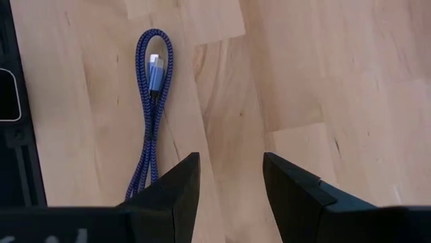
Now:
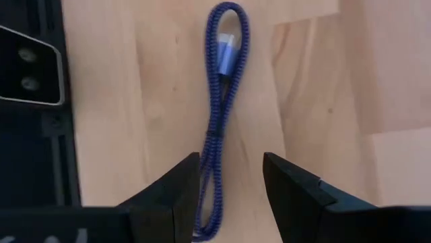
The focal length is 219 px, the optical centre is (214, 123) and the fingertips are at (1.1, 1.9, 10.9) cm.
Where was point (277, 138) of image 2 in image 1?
[201, 138]
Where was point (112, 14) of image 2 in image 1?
[61, 39]
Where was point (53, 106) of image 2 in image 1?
[14, 122]
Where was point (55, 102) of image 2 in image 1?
[15, 119]
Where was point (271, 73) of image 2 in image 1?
[194, 86]
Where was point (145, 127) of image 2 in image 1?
[95, 135]
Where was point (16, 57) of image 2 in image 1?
out of view
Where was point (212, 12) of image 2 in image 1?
[140, 39]
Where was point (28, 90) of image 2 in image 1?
out of view
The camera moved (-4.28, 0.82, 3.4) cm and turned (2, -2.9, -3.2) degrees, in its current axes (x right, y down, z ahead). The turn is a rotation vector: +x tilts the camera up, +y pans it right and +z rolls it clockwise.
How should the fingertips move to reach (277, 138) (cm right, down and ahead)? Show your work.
Match in image 1: (201, 138)
Lens distortion: small
Without the rotation = (201, 138) rotated by (-2, 2.9, 3.2) degrees = (211, 145)
Shift in x = 211 - 277 = -66 px
Pixels from centre = 211 - 214 = -3 px
Depth = (focal length × move right - pixels from centre × move ahead) / shift = (219 × (-4.28) - (-3) × 3.4) / (-66) = (-937.32 - (-10.2)) / (-66) = -927.12 / (-66) = 14.0 cm
Right of the camera = (x - centre x) × depth / focal length = (277 - 214) × 14.0 / 219 = 4.0 cm
Down from the camera = (y - centre y) × depth / focal length = (138 - 123) × 14.0 / 219 = 1.0 cm
Offset = (right, down, depth) - fingertips = (4.0, 1.0, 14.0) - (1.1, 1.9, 10.9) = (2.9, -0.9, 3.1) cm
Is that point where the fingertips would close? no
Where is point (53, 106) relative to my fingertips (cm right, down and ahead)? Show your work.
Match in image 1: (14, 122)
Lens distortion: small, but the shift is too small to rely on once the turn is undone
Estimated depth ≈ 14.9 cm
Right of the camera ≈ -11.1 cm
Down from the camera ≈ -1.1 cm
Offset = (right, down, depth) - fingertips = (-11.1, -1.1, 14.9) - (1.1, 1.9, 10.9) = (-12.2, -3.0, 4.0) cm
Is that point where the fingertips would close? no
